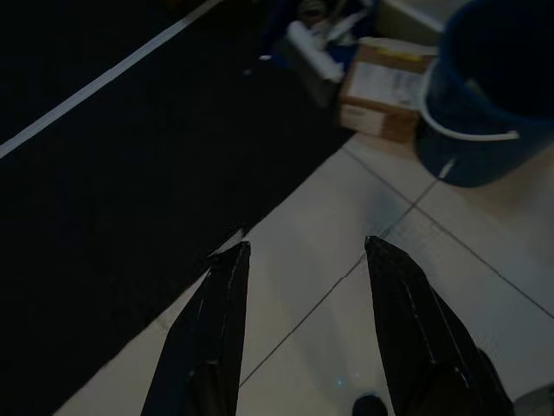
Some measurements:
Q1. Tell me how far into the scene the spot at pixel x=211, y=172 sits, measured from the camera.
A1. roughly 85.0 cm

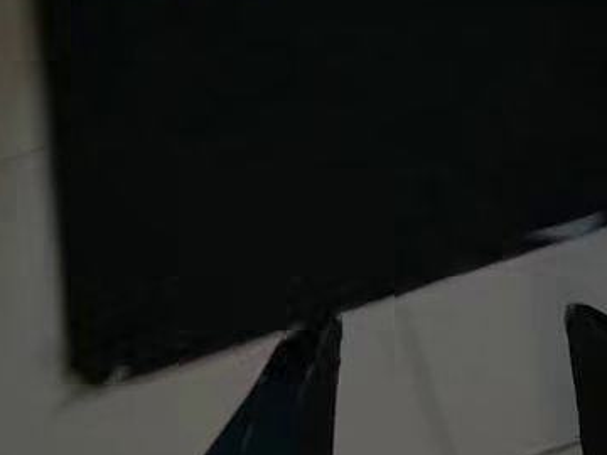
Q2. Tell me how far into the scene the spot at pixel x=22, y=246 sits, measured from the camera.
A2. roughly 85.2 cm

